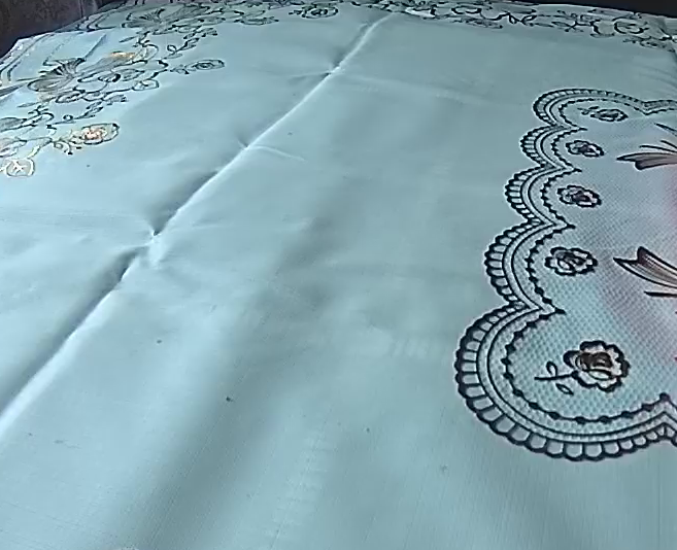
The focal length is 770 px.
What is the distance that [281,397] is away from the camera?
0.20 metres

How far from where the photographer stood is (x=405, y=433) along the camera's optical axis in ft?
0.61

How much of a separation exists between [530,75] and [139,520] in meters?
0.34

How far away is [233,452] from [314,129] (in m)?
0.20

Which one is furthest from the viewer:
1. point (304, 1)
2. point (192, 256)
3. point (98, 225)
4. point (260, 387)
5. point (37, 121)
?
point (304, 1)

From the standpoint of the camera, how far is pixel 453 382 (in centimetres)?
20.1

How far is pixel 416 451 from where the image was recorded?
0.18m

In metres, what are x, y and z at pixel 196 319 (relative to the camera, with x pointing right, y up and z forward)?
(-0.043, -0.013, 0.230)

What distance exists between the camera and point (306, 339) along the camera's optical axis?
21.9 cm

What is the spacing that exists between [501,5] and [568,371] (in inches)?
17.63

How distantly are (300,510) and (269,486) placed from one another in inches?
0.42

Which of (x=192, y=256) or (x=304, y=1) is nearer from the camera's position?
(x=192, y=256)

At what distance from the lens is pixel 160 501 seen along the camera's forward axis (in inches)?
6.68

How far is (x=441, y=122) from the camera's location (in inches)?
14.08

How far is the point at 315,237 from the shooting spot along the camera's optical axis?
26.7cm

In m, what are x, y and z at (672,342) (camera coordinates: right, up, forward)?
(0.098, -0.018, 0.211)

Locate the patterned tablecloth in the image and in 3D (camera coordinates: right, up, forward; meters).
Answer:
(227, 301), at (-0.034, -0.008, 0.237)

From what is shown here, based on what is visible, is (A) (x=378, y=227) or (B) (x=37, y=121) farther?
(B) (x=37, y=121)
